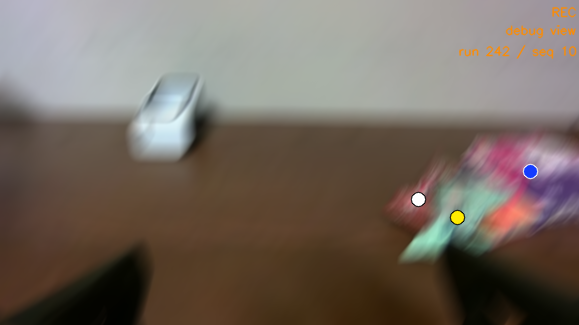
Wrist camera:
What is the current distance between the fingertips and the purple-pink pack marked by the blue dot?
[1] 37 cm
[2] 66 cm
1
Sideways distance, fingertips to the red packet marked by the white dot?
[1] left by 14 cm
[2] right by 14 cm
2
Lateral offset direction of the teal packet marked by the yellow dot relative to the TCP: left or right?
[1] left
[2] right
2
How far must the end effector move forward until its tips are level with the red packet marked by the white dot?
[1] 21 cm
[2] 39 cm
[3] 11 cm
1
